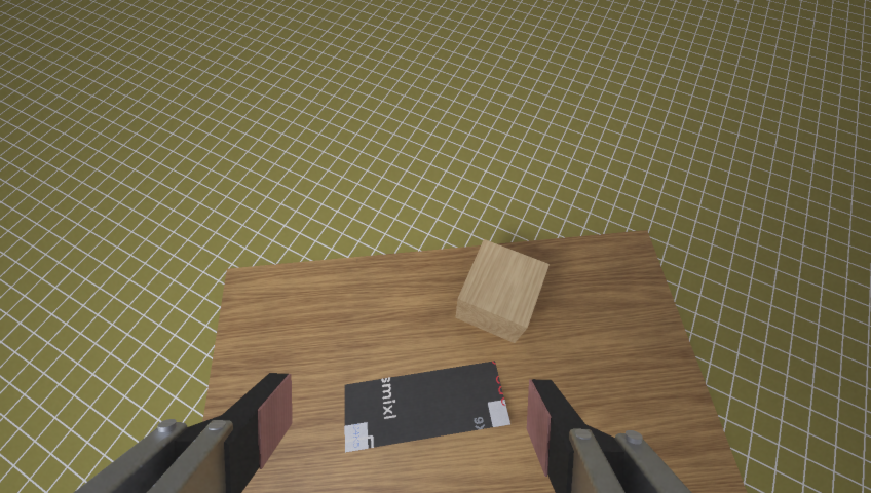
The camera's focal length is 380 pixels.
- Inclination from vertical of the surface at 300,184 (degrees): 90 deg
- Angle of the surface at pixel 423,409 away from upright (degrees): 80 deg
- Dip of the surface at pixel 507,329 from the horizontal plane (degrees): 90 deg
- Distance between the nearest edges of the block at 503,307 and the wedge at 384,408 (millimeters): 21 mm
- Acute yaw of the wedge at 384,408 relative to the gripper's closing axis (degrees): 10 deg
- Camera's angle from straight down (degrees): 26 deg
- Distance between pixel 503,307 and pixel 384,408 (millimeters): 127 mm
